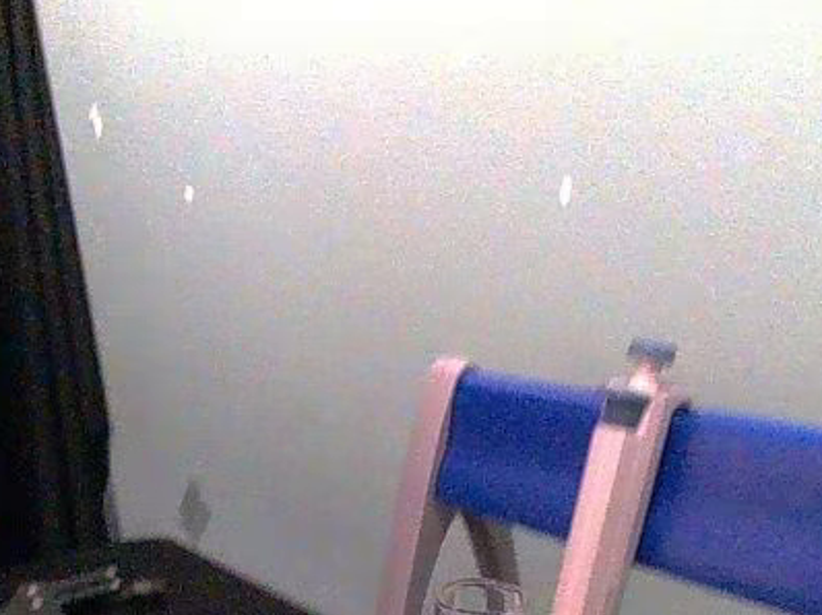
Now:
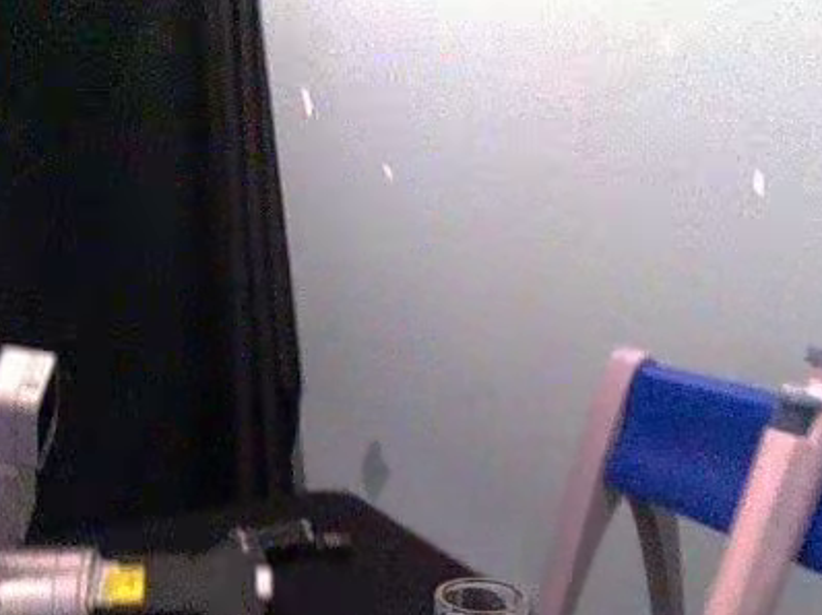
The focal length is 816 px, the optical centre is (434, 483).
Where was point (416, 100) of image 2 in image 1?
[214, 117]
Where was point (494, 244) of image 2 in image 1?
[306, 264]
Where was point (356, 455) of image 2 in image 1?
[174, 497]
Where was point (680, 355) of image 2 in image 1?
[501, 362]
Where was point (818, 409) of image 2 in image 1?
[644, 402]
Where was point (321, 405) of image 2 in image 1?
[131, 447]
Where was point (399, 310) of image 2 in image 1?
[210, 339]
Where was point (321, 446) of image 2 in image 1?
[135, 491]
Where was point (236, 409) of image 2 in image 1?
[34, 457]
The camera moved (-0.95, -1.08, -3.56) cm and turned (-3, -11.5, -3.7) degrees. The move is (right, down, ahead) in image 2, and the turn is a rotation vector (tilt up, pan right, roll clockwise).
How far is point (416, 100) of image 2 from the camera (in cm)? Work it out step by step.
In image 1: (214, 117)
Lens distortion: small
Without the rotation = (214, 117) rotated by (3, 11.5, 3.7) degrees = (404, 68)
Parallax in y = 68 − 100 = -32 px
Pixels from centre = 68 − 483 = -415 px
Depth = (focal length × move down − pixels from centre × move ahead) ÷ parallax = (816 × (-1.08) − (-415) × (-3.56)) ÷ (-32) = (-881.28 − 1477.4) ÷ (-32) = -2358.68 ÷ (-32) = 73.7 cm
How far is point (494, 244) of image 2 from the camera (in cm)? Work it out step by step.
In image 1: (306, 264)
Lens distortion: small
Without the rotation = (306, 264) rotated by (3, 11.5, 3.7) degrees = (486, 217)
Parallax in y = 217 − 244 = -27 px
Pixels from centre = 217 − 483 = -266 px
Depth = (focal length × move down − pixels from centre × move ahead) ÷ parallax = (816 × (-1.08) − (-266) × (-3.56)) ÷ (-27) = (-881.28 − 946.96) ÷ (-27) = -1828.24 ÷ (-27) = 67.7 cm
